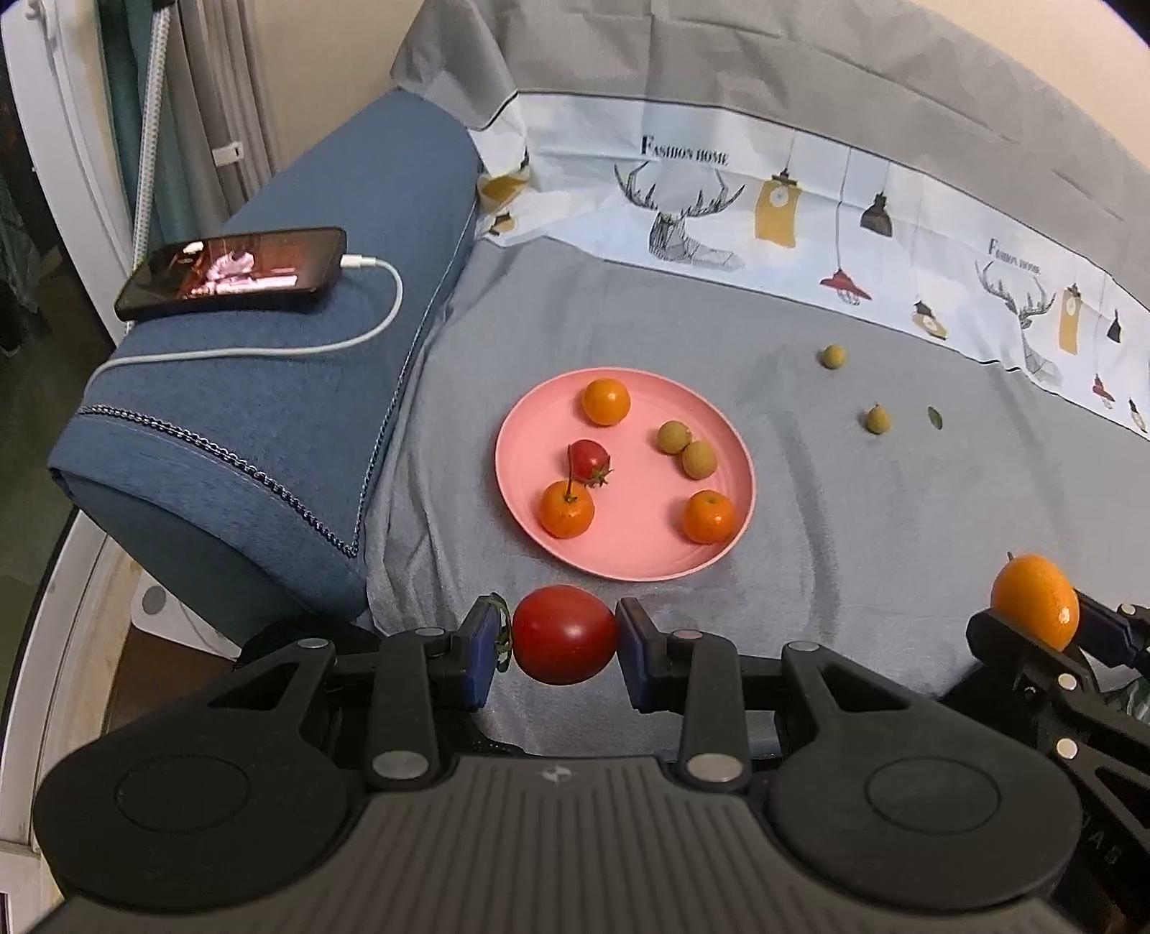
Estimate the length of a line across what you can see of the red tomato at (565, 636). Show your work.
True size ≈ 2.7 cm
Edge pixels: (565, 585), (565, 685)
Size in pixels = 685 - 585 = 100 px
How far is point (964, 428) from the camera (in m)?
0.493
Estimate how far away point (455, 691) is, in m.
0.096
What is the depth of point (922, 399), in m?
0.512
